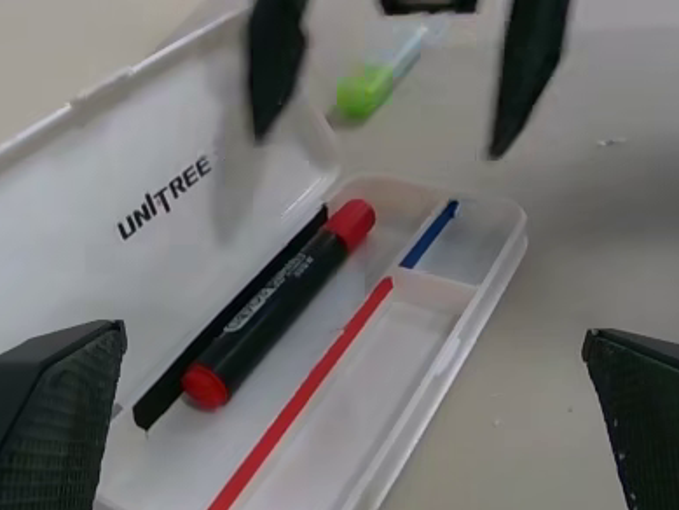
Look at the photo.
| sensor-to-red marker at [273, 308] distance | 10.1 in |
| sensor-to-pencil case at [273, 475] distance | 8.4 in |
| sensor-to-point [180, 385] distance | 9.3 in |
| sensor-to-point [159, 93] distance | 9.4 in |
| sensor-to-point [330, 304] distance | 11.0 in |
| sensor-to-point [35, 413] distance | 2.7 in |
